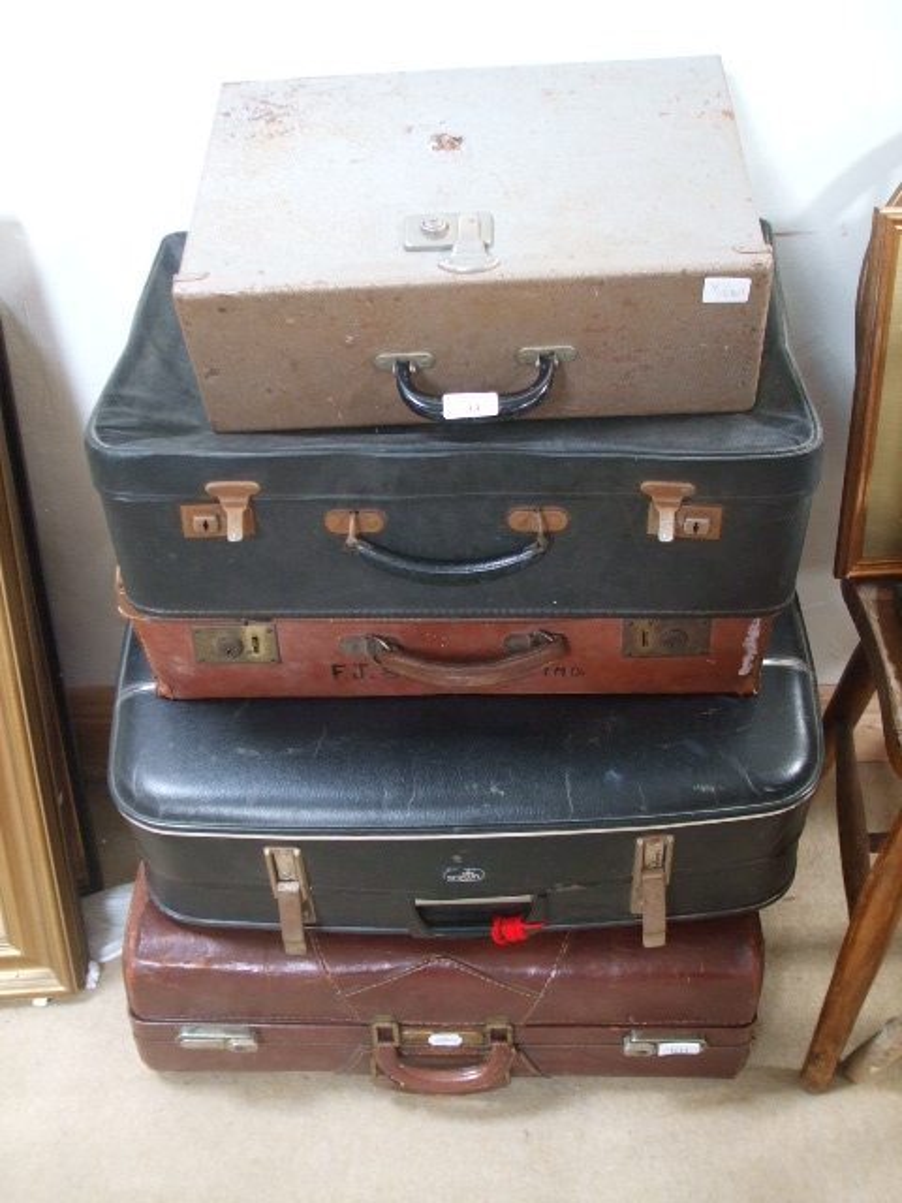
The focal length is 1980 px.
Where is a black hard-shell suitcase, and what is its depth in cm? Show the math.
Pixel: (448, 500)
Opposite edges: (98, 489), (803, 517)
Size in pixels = sqrt((803 - 98)^2 + (517 - 489)^2) = 706 px
True size: about 59.0 cm
Distance = focal length * true size / size in pixels = 1980 * 59.0 / 706 = 165.5 cm
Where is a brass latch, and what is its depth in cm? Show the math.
Pixel: (290, 895)
Opposite edges: (282, 848), (301, 955)
Size in pixels = sqrt((301 - 282)^2 + (955 - 848)^2) = 109 px
True size: about 10.0 cm
Distance = focal length * true size / size in pixels = 1980 * 10.0 / 109 = 181.7 cm
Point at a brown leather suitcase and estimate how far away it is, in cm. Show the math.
Pixel: (444, 655)
Opposite edges: (145, 655), (760, 655)
Size in pixels = 760 - 145 = 615 px
True size: about 54.5 cm
Distance = focal length * true size / size in pixels = 1980 * 54.5 / 615 = 175.5 cm
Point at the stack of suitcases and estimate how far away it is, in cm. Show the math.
Pixel: (463, 585)
Opposite edges: (440, 1089), (485, 74)
Size in pixels = sqrt((485 - 440)^2 + (1089 - 74)^2) = 1016 px
True size: about 88.3 cm
Distance = focal length * true size / size in pixels = 1980 * 88.3 / 1016 = 172.1 cm
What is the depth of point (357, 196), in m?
1.641
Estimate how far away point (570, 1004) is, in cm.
190.0
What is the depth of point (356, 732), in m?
1.818
